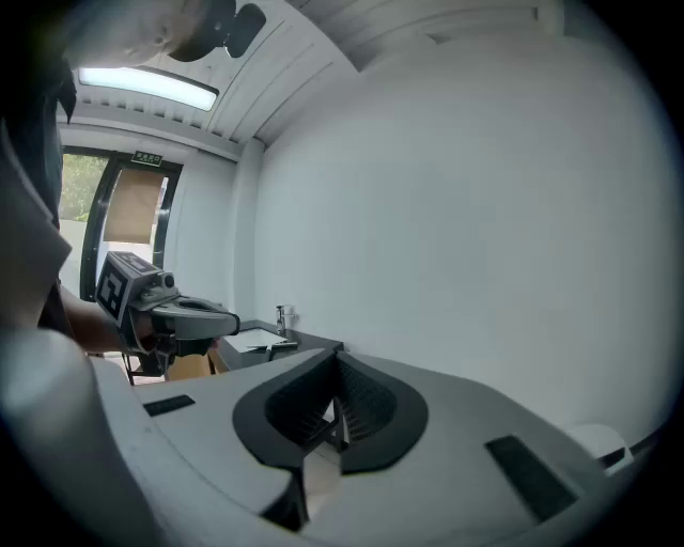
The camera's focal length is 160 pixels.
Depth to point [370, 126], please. 69.4 centimetres
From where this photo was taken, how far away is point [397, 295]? 62.9 centimetres
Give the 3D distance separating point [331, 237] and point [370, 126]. 66.1 centimetres
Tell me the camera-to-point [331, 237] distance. 85.0 centimetres
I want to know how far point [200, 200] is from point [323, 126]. 134.4 centimetres
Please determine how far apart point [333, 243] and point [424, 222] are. 45.5 centimetres
